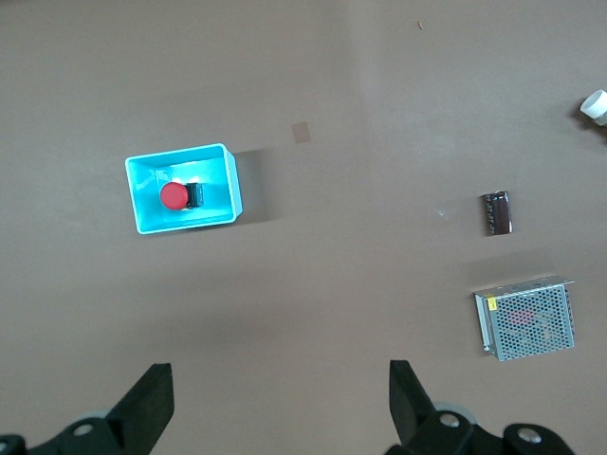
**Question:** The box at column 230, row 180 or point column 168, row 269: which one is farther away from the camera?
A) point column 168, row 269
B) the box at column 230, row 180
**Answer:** A

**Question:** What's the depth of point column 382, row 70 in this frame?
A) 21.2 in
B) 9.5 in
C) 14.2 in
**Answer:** A

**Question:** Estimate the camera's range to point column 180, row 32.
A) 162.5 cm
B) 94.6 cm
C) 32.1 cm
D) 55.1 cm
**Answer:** D

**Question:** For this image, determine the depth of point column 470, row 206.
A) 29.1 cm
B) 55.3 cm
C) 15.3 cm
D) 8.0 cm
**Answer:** B

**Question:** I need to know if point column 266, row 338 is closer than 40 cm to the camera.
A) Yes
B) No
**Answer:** B

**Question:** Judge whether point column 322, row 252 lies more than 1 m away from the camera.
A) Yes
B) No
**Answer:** B

